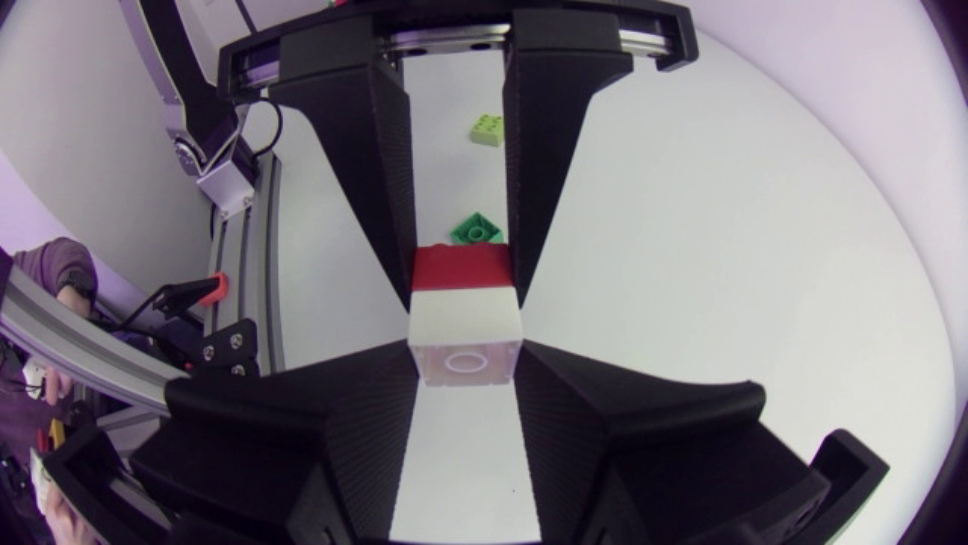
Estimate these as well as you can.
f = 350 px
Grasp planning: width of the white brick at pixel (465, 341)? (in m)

~0.034 m.

